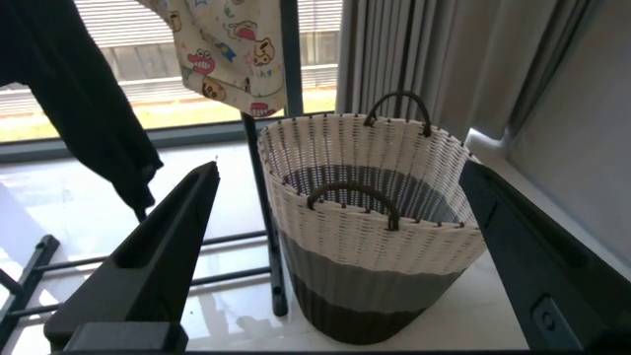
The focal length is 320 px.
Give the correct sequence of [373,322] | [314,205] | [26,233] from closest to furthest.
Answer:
[314,205]
[373,322]
[26,233]

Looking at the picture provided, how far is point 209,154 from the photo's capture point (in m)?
1.173

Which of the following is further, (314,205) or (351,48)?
(351,48)

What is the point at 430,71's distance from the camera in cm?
108.5

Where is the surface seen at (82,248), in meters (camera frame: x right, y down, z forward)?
(-0.639, 0.196, 0.875)

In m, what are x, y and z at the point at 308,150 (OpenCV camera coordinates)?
(-0.013, -0.065, 0.754)

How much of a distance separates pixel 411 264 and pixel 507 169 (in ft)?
3.115

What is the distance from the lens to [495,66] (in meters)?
1.106

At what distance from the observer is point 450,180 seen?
25.47 inches

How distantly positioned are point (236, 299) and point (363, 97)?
76.7 centimetres

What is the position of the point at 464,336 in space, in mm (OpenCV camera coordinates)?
(363, 380, 760)

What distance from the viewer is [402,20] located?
3.151 feet

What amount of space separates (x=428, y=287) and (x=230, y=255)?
21.19 inches

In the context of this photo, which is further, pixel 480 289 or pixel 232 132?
pixel 232 132

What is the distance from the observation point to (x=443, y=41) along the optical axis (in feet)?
3.326

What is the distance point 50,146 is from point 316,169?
40.09 inches

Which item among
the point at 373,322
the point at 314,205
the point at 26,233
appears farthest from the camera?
the point at 26,233

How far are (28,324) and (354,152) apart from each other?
0.855m

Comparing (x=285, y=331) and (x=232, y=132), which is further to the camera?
(x=232, y=132)

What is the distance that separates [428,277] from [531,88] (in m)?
0.984

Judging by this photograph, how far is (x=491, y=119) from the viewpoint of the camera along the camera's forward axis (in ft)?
4.080

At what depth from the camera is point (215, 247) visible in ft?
2.953

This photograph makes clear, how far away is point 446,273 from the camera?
0.534m
